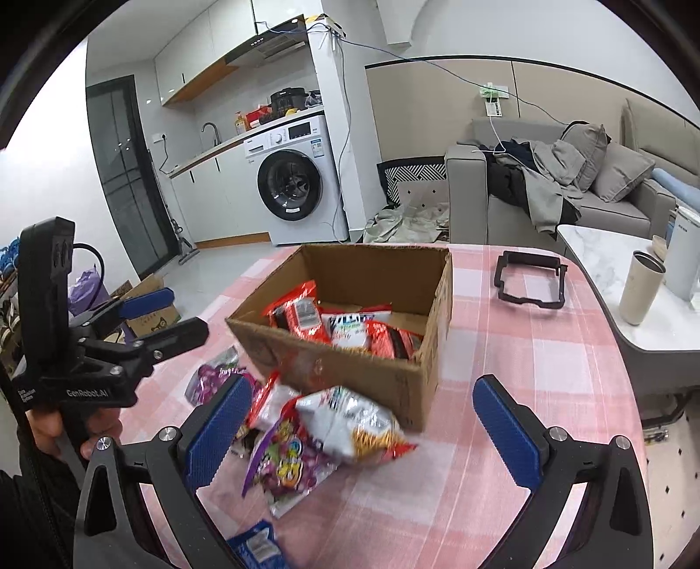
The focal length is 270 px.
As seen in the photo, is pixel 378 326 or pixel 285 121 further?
pixel 285 121

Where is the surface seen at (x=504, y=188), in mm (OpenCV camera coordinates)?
(736, -590, 1152)

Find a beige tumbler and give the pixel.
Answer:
(641, 287)

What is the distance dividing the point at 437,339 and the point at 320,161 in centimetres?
178.7

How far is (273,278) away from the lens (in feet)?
1.100

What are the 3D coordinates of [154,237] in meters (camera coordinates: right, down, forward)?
(-2.294, -0.727, 2.254)

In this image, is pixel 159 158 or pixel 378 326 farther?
pixel 159 158

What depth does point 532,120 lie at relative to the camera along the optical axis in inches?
56.26

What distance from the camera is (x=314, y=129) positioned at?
1.516m

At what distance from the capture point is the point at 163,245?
2397 millimetres

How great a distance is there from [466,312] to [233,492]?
38.1 centimetres

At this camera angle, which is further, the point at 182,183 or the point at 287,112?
the point at 182,183

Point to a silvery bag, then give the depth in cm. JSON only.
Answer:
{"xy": [350, 420], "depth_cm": 19.7}

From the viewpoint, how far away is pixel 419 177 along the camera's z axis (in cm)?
215.1

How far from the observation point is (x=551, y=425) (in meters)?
0.206

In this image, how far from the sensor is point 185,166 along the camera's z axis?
2152 millimetres

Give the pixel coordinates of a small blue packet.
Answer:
(256,545)

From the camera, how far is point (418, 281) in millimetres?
336

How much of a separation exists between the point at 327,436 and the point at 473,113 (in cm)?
242.4

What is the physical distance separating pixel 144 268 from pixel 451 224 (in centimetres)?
295.3
